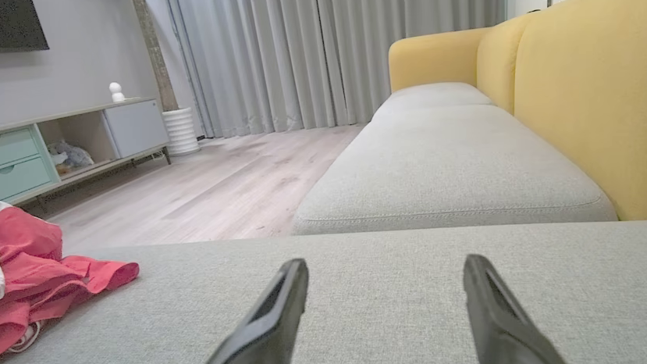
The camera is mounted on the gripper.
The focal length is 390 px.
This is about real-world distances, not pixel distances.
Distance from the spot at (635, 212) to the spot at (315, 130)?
3.36 m
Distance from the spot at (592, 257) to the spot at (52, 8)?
3.40 m
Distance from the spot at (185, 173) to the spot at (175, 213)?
0.88 m
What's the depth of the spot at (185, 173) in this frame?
2.83 m
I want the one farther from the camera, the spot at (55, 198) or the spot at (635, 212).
The spot at (55, 198)
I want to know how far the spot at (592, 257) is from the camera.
0.32 m
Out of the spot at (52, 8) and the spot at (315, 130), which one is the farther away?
The spot at (315, 130)
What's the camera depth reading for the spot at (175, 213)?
2.01 m
